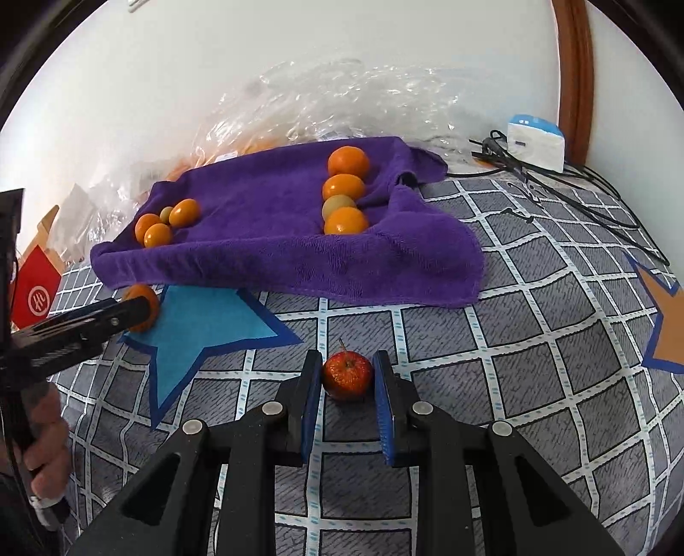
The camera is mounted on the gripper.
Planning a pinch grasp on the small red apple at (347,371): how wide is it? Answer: 2.1 centimeters.
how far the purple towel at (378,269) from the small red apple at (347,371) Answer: 6.1 centimeters.
